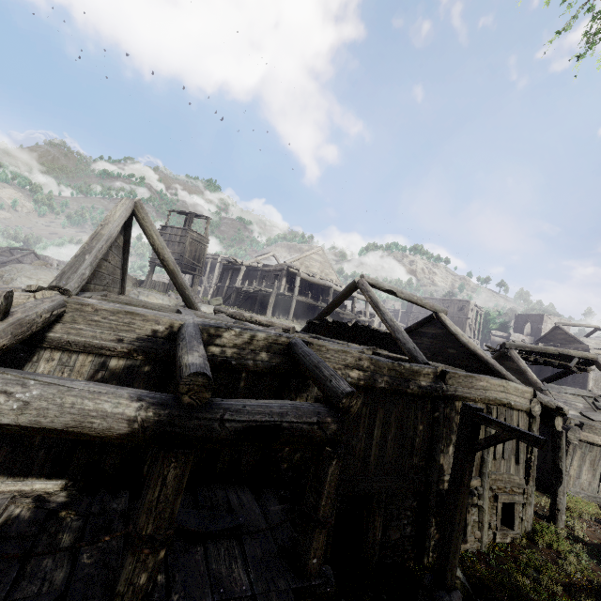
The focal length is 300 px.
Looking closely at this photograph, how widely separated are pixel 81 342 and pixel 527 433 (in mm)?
7713

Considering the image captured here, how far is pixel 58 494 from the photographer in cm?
476

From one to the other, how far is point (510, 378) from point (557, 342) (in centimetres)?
3859

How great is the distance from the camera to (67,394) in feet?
10.5

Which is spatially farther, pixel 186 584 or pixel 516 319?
pixel 516 319

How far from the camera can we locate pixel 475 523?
9.04 meters

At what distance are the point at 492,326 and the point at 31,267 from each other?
236 ft

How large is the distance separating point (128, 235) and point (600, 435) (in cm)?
2119

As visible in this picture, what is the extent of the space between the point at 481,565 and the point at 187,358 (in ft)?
33.7

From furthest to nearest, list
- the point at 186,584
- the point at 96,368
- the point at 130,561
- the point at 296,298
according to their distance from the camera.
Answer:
the point at 296,298 > the point at 96,368 > the point at 186,584 > the point at 130,561

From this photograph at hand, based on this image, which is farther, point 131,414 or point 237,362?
point 237,362

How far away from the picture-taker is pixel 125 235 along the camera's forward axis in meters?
10.4

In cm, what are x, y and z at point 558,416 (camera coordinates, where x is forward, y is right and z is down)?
(1142, 980, 441)

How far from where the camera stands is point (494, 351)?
19.8 metres

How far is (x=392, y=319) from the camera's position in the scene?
10773 mm

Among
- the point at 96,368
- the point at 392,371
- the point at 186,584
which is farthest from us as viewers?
the point at 392,371

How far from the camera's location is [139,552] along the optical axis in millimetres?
3357

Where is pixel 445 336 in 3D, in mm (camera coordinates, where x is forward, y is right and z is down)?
(14125, 6820, 1699)

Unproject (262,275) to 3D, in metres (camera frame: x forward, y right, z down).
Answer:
(32.56, -4.12, -2.70)

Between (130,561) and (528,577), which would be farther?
(528,577)

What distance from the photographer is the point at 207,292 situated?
5347cm

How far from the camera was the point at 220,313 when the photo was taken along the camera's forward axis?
15273 mm

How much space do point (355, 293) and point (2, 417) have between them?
3200cm
